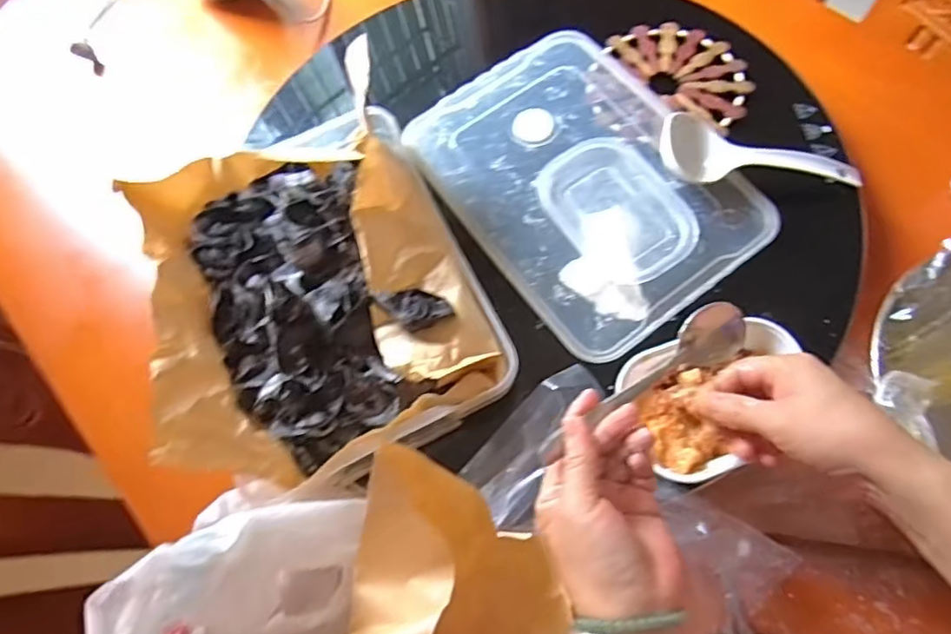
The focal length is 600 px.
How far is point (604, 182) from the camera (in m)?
0.560
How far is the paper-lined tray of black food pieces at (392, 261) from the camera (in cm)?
49.9
